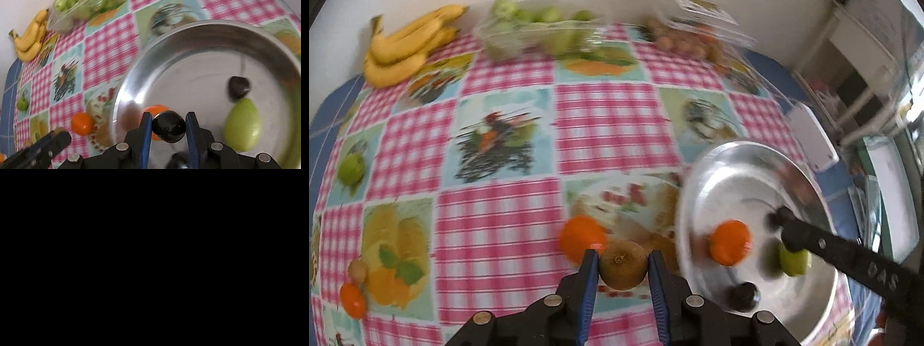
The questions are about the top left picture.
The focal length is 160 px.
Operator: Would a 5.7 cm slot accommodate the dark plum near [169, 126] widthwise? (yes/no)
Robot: Yes.
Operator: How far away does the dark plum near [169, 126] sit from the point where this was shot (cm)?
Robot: 11.3 cm.
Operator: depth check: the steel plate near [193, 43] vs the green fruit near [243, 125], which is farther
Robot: The steel plate.
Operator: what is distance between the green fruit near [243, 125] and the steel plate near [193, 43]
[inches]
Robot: 4.7 in.
